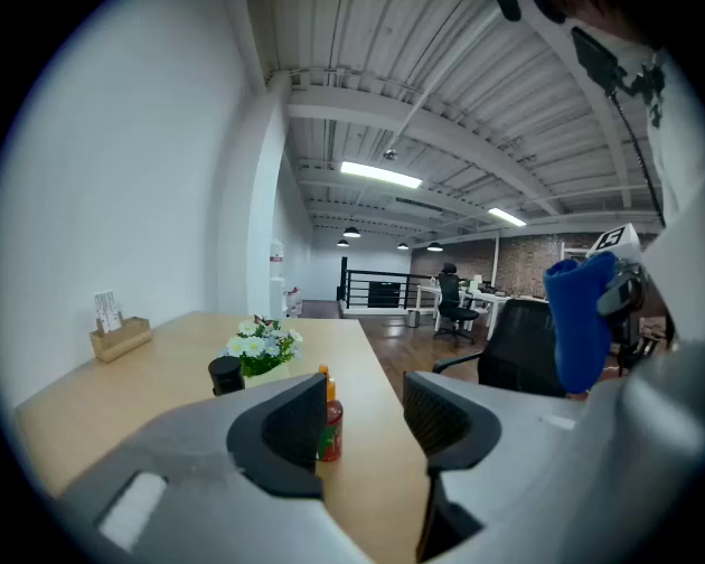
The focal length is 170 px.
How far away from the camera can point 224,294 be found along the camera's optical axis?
1.077 metres

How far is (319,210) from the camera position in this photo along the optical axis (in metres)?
4.743

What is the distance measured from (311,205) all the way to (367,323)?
3738 millimetres

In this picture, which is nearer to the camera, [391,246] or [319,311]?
[319,311]

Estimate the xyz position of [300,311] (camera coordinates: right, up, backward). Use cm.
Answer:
(-102.8, -58.3, -323.8)

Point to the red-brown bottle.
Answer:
[330, 420]

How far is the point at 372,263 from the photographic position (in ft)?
17.523

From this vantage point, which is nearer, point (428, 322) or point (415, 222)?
point (428, 322)

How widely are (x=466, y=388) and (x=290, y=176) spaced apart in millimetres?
3192

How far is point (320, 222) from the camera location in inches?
208.02

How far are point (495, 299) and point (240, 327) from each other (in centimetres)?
327.9

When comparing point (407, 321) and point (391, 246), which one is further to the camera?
point (391, 246)

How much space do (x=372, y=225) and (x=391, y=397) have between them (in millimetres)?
5389

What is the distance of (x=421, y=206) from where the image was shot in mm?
3639

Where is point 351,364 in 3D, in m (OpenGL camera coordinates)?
(-0.003, -0.260, -0.501)

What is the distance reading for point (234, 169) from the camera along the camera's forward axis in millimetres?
1003

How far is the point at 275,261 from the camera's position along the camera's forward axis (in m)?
1.911

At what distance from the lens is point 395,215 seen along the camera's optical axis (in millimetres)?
4831
